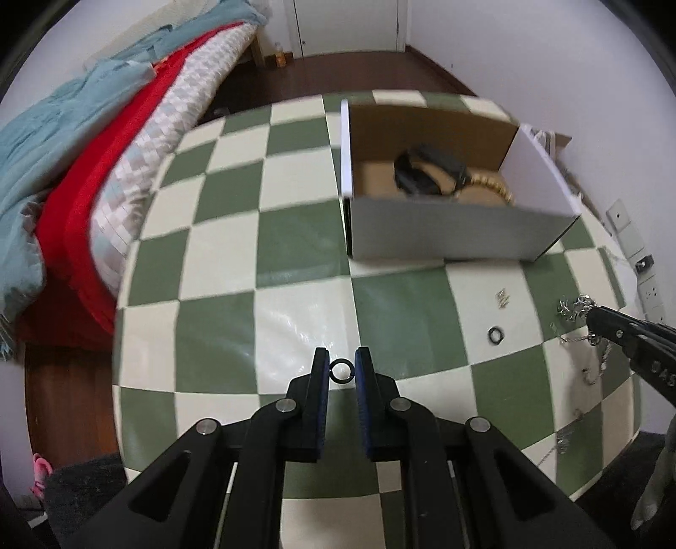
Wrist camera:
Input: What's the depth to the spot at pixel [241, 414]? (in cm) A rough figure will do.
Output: About 16 centimeters
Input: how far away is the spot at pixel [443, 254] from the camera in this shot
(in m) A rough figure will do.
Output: About 0.19 meters
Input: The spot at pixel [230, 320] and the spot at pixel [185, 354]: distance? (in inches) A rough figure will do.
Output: About 2 inches
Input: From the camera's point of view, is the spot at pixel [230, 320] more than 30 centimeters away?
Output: No
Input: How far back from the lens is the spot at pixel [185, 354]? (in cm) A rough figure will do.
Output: About 18 centimeters
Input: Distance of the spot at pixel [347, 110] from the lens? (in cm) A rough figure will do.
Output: About 17 centimeters
